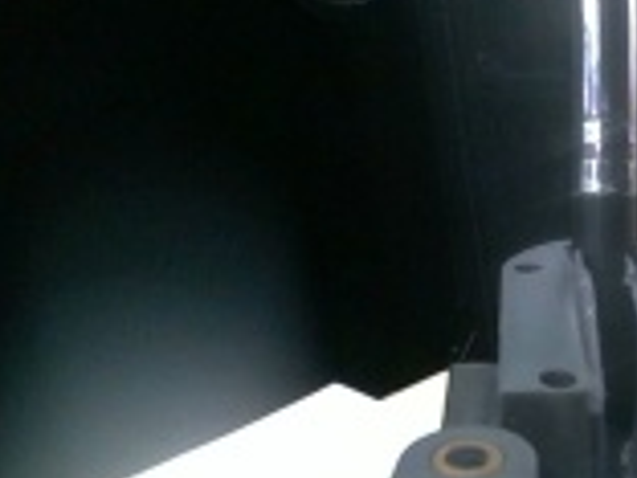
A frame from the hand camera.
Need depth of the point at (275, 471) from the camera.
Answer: Depth: 0.46 m.
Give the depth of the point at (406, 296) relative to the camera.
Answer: Close to 1.49 m.
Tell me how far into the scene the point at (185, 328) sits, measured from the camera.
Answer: I'd estimate 1.33 m.
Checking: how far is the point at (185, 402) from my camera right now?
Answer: Around 1.33 m.
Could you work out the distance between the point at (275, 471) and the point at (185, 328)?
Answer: Roughly 0.88 m in a straight line.
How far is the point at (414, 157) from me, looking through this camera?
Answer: Depth: 1.44 m.
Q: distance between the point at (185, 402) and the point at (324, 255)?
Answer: They're about 0.30 m apart.
